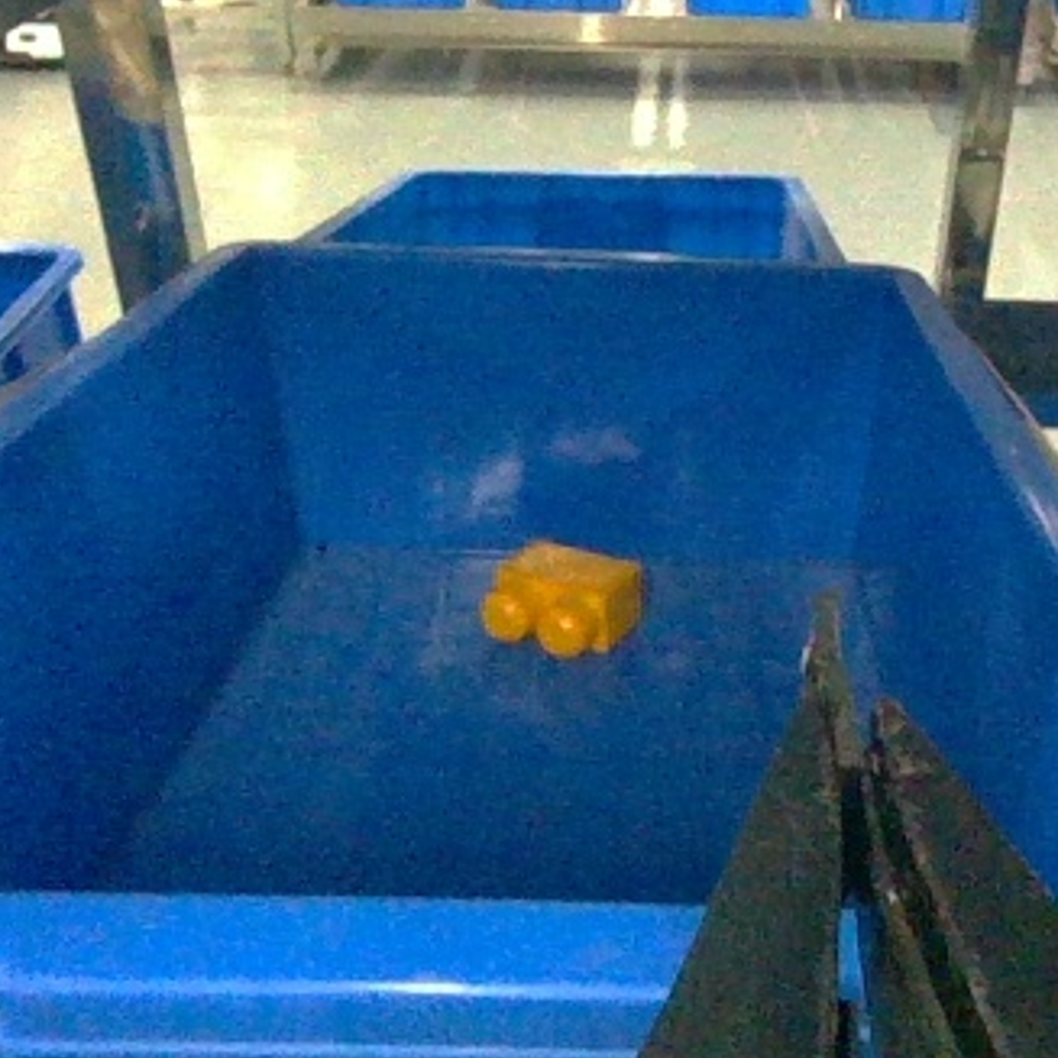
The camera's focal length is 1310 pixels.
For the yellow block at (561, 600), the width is 2.9 in.
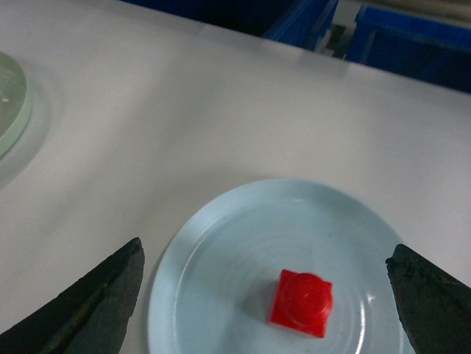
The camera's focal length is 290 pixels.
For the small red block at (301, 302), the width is 1.2 in.
